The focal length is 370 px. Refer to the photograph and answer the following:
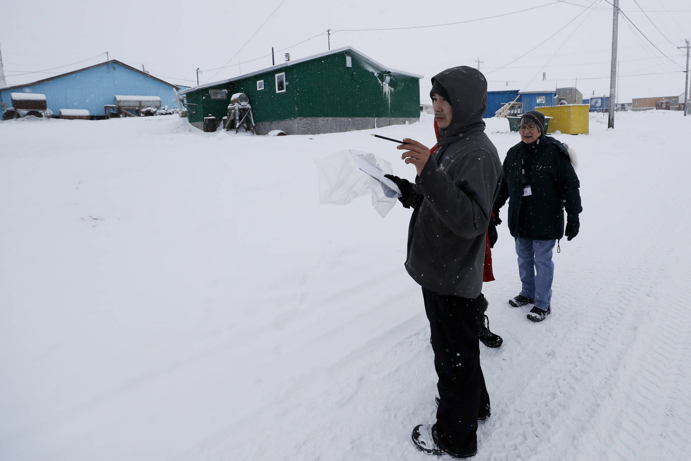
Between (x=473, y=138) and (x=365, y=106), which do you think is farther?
(x=365, y=106)

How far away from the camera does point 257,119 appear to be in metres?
18.8

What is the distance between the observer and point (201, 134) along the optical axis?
16.1 meters

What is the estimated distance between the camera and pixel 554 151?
3.30 m

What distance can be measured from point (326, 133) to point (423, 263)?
15.8m

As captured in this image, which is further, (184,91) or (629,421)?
(184,91)

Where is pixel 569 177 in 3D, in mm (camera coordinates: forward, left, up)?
(3273, -1992, 471)

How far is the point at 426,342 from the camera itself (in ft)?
9.91

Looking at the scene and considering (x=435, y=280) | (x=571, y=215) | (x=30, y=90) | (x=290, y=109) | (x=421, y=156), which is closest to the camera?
(x=421, y=156)

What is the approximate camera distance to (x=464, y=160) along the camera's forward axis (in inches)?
68.6

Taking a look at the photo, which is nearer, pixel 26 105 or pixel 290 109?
pixel 290 109

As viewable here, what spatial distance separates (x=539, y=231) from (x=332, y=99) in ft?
50.5

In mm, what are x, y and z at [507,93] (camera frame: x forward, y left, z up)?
(40156, -17706, 14893)

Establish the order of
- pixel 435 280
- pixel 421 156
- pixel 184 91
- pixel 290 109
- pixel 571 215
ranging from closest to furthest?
pixel 421 156
pixel 435 280
pixel 571 215
pixel 290 109
pixel 184 91

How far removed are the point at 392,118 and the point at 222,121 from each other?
30.0 ft

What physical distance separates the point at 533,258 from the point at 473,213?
238cm

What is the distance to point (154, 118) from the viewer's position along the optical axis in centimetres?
2303

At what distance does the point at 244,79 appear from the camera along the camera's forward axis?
1948cm

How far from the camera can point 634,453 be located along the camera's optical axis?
197cm

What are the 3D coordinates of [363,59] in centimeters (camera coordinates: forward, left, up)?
(1855, -93, 859)

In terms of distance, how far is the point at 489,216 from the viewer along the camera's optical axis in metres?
1.68

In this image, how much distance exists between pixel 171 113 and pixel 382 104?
17.4 metres

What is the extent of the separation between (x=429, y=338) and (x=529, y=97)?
46.1 m
